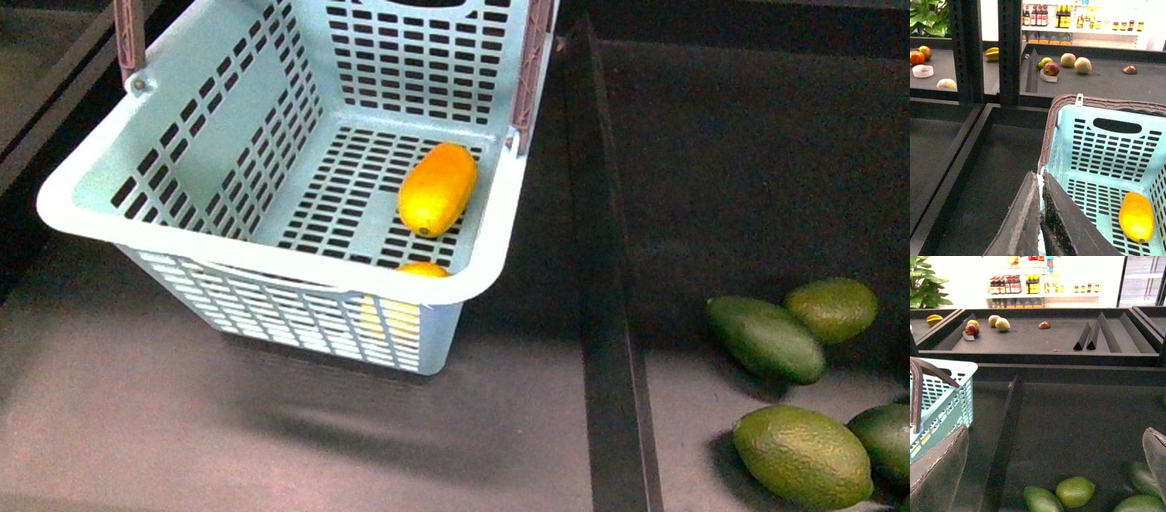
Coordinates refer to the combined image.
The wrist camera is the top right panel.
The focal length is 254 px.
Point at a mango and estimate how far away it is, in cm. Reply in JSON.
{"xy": [1136, 216], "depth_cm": 48.8}
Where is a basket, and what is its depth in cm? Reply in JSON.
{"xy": [1116, 154], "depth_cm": 59.8}
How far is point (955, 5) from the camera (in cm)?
71.6
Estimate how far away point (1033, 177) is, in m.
0.093
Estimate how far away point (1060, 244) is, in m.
0.072
